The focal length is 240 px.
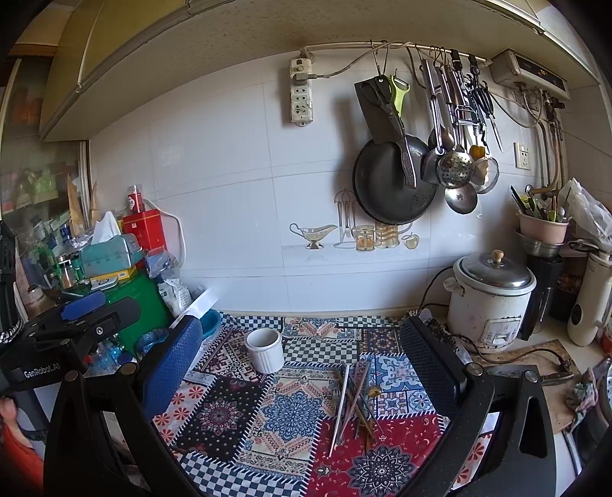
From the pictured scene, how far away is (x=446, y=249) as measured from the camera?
0.609 m

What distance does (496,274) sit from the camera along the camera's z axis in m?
0.419

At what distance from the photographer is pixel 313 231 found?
2.163 feet

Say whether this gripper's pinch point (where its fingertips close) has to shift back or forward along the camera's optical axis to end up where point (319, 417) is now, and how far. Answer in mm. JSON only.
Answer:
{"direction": "forward", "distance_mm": 270}

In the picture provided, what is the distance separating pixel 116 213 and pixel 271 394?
0.894m

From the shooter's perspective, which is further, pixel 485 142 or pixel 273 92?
pixel 273 92

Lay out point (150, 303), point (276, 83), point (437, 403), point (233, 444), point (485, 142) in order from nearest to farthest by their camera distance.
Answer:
point (437, 403) → point (233, 444) → point (485, 142) → point (276, 83) → point (150, 303)

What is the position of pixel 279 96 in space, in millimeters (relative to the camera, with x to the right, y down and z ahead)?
(-57, -435, 550)

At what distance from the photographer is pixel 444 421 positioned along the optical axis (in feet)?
1.027

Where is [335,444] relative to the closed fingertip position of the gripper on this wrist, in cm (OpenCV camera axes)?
(6.5, 32.1, 20.0)

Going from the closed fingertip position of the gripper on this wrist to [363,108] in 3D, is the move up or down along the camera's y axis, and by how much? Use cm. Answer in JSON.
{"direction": "up", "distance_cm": 38.2}

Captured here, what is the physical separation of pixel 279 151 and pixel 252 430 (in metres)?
0.680

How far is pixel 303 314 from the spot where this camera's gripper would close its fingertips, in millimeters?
630

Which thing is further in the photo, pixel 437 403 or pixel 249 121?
pixel 249 121

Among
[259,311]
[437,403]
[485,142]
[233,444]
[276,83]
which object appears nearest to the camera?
[437,403]

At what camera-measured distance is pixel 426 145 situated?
51.9cm

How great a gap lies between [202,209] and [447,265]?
0.781 m

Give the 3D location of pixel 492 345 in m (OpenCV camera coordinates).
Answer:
(0.483, 0.233, 0.409)

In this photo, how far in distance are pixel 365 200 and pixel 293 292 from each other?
35.4 centimetres

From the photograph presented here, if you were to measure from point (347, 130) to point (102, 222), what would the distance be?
0.781 m

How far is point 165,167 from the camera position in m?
0.664

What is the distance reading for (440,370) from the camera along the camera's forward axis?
7.2 centimetres

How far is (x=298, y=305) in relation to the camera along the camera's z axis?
2.431ft

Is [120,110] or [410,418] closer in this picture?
[410,418]

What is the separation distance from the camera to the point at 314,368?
1.785 feet

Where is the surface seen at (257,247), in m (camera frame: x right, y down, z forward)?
(-0.126, -0.016, 0.700)

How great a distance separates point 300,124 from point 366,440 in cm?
74.8
